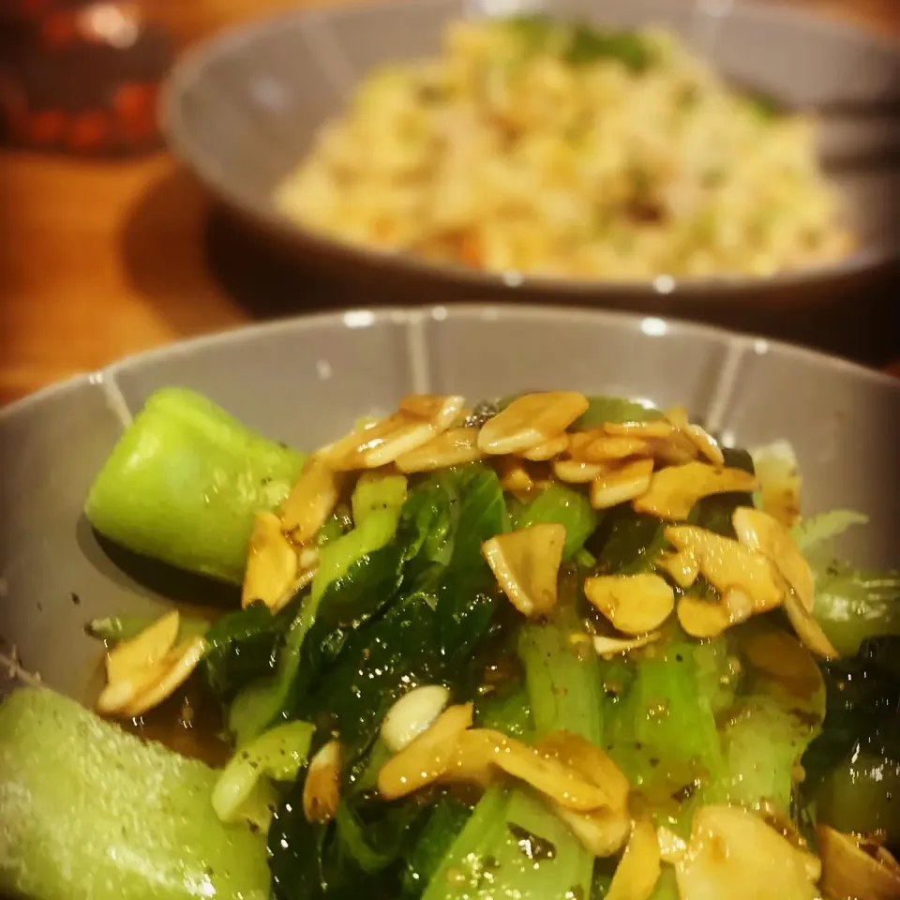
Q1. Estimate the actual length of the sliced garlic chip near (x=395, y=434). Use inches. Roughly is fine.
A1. 1 in

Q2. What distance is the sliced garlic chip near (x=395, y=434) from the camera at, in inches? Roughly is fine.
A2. 11 in

